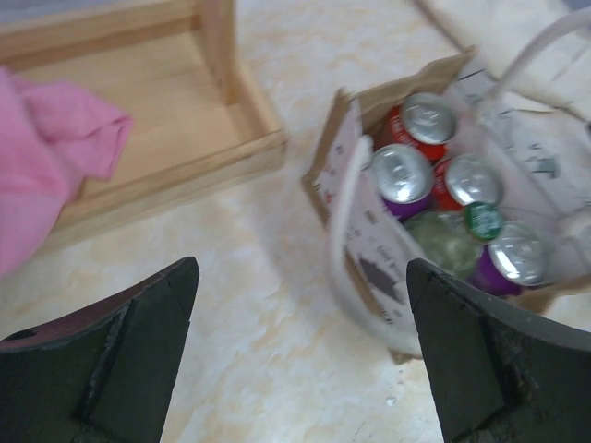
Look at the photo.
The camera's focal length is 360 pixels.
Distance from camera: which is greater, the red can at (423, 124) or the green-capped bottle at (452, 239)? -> Measured from the camera, the farther of the red can at (423, 124) and the green-capped bottle at (452, 239) is the red can.
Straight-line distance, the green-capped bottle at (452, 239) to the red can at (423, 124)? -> From the green-capped bottle at (452, 239) to the red can at (423, 124) it is 11.3 cm.
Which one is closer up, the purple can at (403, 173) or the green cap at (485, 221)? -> In this photo, of the purple can at (403, 173) and the green cap at (485, 221), the one closer to the camera is the green cap.
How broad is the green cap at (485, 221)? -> The estimated width of the green cap at (485, 221) is 2.5 cm.
